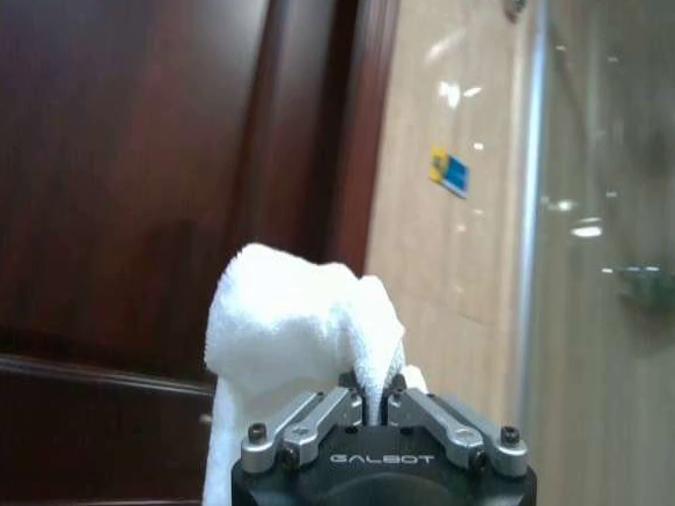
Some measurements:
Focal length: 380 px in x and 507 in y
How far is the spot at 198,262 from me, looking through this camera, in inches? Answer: 26.4 in
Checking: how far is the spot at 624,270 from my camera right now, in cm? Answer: 79.4 cm
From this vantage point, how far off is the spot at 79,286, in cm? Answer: 58.1 cm
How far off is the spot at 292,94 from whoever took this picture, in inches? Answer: 30.8 in
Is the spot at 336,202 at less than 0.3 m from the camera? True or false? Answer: false
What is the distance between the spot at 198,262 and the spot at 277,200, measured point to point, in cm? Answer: 17.3 cm
